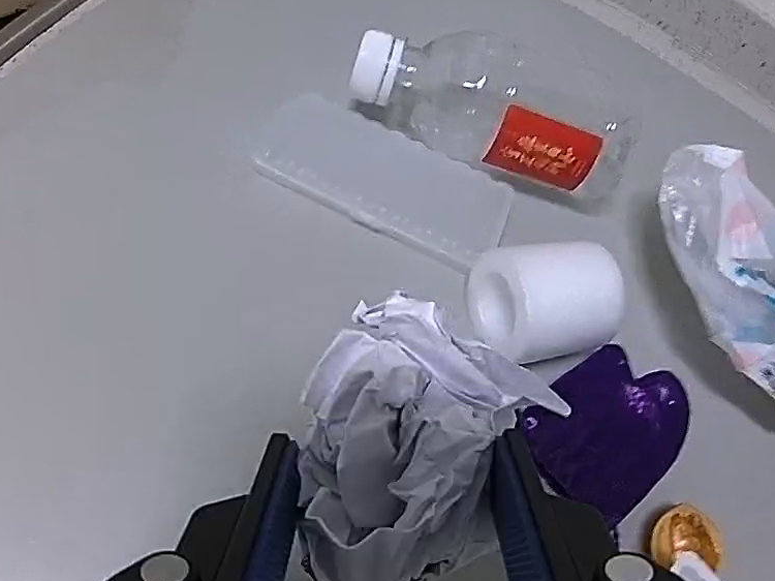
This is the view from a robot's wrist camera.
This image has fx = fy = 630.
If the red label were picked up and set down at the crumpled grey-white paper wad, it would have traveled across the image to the left.
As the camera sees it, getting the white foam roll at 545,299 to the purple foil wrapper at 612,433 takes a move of 2 centimetres to the right, 5 centimetres down and 0 centimetres back.
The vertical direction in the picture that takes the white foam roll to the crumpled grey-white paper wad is down.
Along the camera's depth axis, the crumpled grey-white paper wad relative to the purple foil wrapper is closer.
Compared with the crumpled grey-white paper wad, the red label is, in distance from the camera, farther.
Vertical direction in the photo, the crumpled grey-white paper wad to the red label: up.
